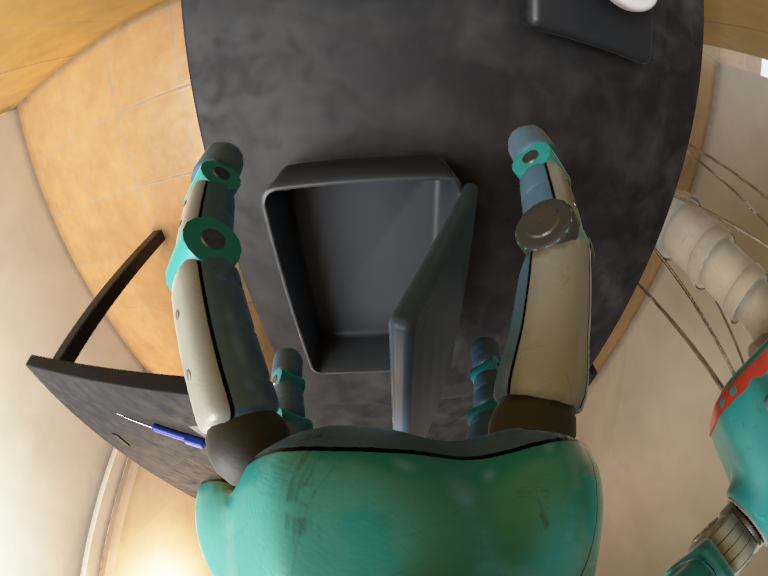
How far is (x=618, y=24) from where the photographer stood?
11.1 cm

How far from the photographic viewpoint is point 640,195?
21.9 cm

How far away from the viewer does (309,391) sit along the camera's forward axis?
0.389 meters

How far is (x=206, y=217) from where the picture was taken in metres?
0.062

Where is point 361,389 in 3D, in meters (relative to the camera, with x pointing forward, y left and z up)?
(0.387, 0.029, -0.130)

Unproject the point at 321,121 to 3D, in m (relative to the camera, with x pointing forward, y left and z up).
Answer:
(0.188, 0.042, 0.112)

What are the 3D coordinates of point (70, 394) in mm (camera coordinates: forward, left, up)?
(467, 785, -267)

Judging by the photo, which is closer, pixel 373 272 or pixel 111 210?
pixel 373 272

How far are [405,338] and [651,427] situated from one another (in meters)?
2.030

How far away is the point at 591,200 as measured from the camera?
0.226 m

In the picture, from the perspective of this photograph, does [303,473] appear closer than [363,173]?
Yes

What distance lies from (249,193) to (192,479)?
108.0 cm

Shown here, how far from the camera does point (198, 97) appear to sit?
166mm

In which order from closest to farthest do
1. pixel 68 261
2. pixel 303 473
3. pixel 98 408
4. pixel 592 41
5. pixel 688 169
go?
pixel 303 473
pixel 592 41
pixel 98 408
pixel 688 169
pixel 68 261

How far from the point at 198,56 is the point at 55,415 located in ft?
5.825

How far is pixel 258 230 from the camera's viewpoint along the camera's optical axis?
23.9cm

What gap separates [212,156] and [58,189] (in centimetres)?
165.4

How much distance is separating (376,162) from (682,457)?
193.3cm

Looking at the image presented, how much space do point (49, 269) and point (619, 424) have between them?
3.345 m

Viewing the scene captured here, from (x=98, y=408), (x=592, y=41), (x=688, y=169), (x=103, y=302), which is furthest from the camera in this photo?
(x=688, y=169)

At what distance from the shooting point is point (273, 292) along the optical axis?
28.1 cm

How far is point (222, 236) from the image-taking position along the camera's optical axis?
62 mm

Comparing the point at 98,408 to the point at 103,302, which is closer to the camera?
the point at 98,408
